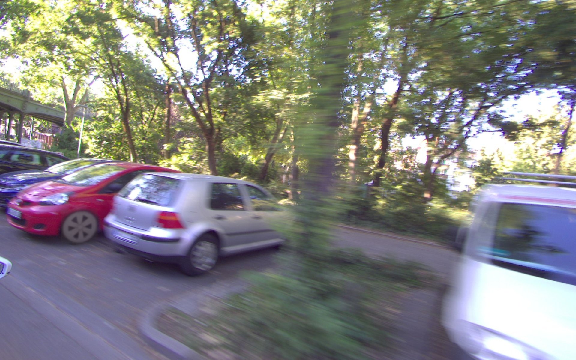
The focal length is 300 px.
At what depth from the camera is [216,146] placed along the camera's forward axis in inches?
743

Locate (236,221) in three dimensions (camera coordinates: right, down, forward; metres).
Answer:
(-0.85, 0.53, 4.79)

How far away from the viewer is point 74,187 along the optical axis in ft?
17.2

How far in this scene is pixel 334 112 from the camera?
2.61m

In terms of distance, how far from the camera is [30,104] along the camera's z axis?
34617mm

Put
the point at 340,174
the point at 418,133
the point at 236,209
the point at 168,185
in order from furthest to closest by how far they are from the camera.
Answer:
the point at 418,133, the point at 236,209, the point at 168,185, the point at 340,174

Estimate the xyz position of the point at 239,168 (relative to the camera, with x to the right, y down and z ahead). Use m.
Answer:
(-3.67, -1.42, 21.75)

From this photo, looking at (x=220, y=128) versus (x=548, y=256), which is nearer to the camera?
(x=548, y=256)

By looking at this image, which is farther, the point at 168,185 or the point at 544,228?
the point at 168,185

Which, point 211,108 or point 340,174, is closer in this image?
point 340,174

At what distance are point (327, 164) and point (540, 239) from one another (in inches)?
104

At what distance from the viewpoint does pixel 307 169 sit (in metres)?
2.71

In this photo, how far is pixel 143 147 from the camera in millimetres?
23926

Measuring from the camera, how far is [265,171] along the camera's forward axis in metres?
25.5

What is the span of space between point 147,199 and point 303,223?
249 centimetres

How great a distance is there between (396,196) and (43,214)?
933 cm

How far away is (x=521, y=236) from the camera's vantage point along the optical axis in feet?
10.7

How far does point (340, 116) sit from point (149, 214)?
284cm

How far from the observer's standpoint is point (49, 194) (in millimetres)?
5013

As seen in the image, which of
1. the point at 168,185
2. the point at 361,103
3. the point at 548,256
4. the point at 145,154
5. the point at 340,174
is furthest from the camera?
the point at 145,154

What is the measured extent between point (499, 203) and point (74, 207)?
6.10 metres

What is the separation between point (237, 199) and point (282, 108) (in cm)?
276

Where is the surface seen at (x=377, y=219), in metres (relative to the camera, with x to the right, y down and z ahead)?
(3.15, 1.06, 10.52)
